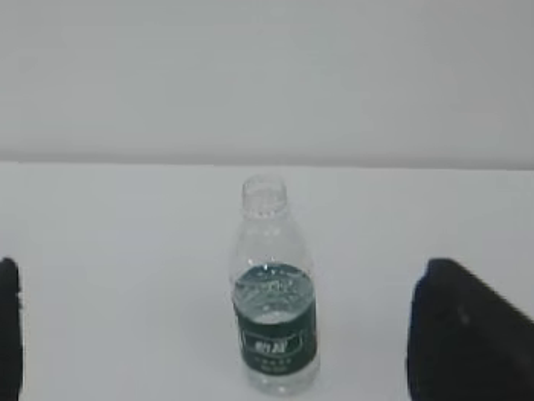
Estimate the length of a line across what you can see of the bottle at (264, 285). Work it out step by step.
Actual span ≈ 5.5 cm
Endpoints: (233, 288), (312, 281)
Span in the image = √((312 − 233)² + (288 − 281)²) = 79 px
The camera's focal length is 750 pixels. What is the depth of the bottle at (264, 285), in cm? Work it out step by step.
Depth = focal length × actual span ÷ span in the image = 750 × 5.5 ÷ 79 = 52.2 cm
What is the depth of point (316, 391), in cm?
55.1
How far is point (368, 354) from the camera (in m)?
0.575
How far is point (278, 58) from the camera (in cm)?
73.1
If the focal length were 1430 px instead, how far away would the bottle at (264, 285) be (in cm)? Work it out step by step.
Depth = focal length × actual span ÷ span in the image = 1430 × 5.5 ÷ 79 = 99.6 cm
